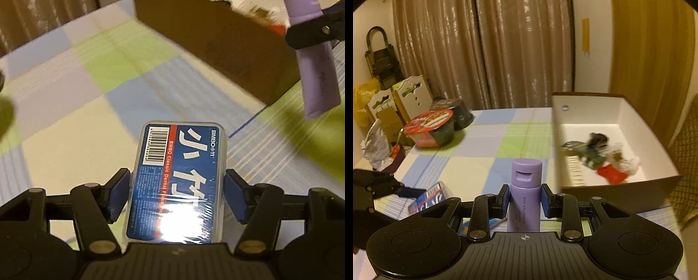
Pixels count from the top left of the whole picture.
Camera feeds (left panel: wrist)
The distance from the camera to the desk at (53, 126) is 0.34 m.
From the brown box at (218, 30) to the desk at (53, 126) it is 0.27 m.
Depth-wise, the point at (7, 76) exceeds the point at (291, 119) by 0.10 m.
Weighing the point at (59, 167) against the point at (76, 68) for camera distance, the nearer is the point at (59, 167).
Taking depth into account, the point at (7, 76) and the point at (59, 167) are 0.27 m apart.
